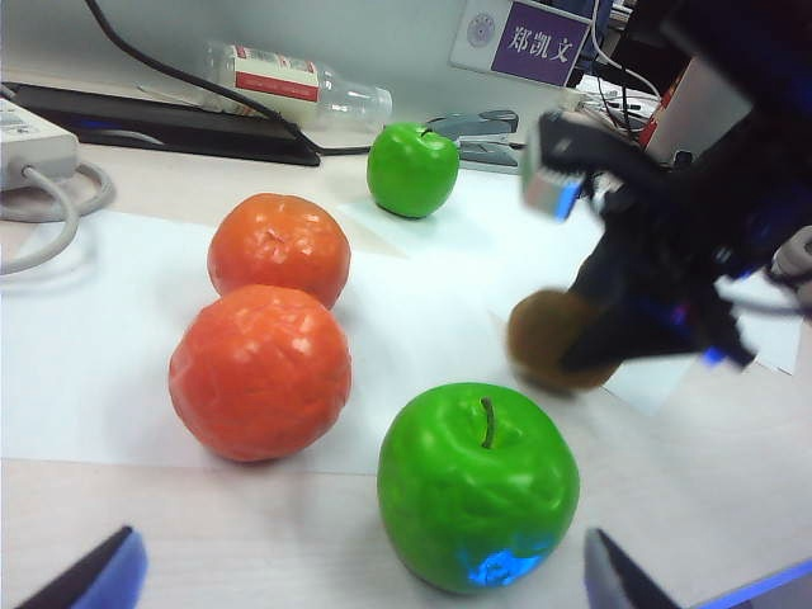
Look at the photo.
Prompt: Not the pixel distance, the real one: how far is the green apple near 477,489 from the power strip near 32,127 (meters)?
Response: About 0.361 m.

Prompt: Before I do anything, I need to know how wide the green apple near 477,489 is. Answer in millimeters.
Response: About 79 mm.

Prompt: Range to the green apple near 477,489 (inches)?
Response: About 8.0 in.

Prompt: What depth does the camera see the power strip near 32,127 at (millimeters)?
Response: About 369 mm.

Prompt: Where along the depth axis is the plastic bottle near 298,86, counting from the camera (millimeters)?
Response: About 583 mm.

